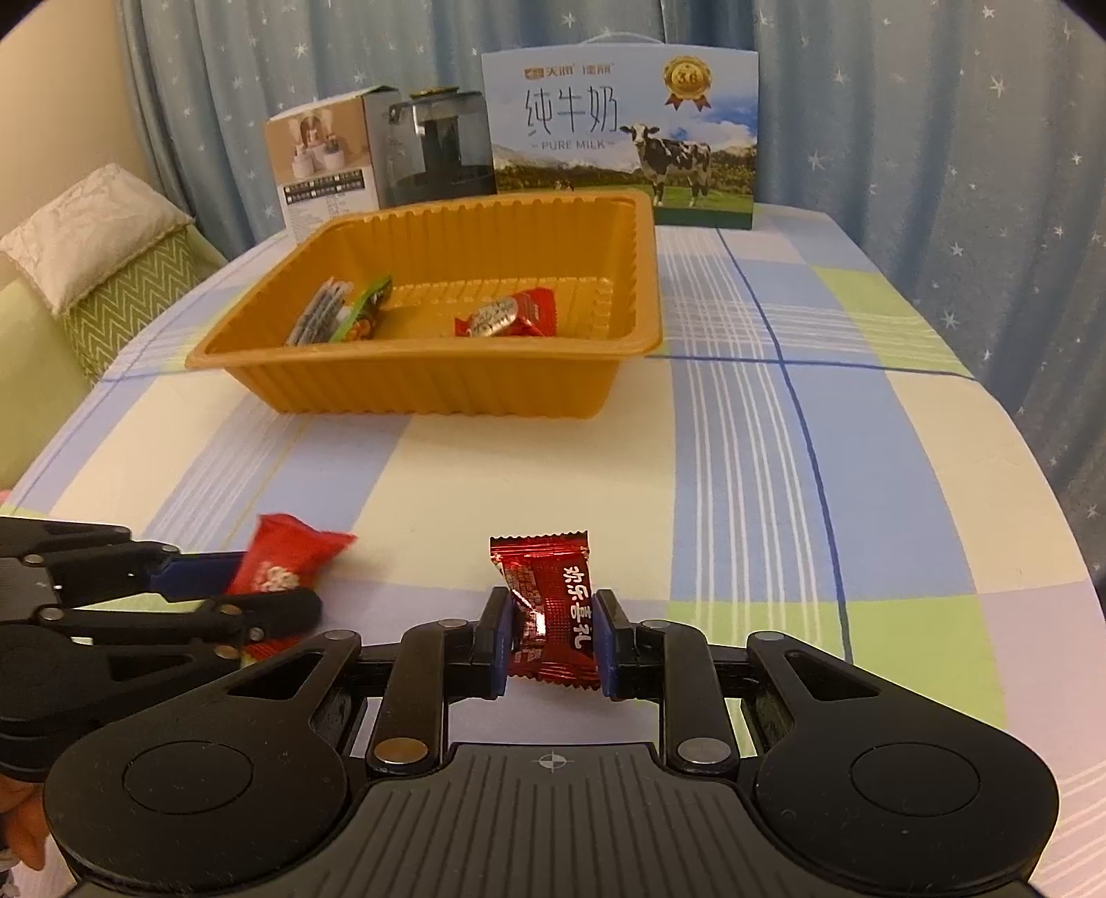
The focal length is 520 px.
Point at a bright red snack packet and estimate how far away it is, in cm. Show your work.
Position in the image: (547, 578)
Edge pixels: (538, 536), (549, 681)
Span in pixels = √((549 − 538)² + (681 − 536)²) = 145 px
Physical span ≈ 4.4 cm
Depth = focal length × physical span ÷ span in pixels = 520 × 4.4 ÷ 145 = 15.8 cm
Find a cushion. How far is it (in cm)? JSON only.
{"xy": [151, 282], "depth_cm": 89.6}
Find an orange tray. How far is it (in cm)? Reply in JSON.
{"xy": [451, 257], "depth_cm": 38.7}
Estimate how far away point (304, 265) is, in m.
0.35
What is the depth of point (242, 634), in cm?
14.1
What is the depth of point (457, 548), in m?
0.22
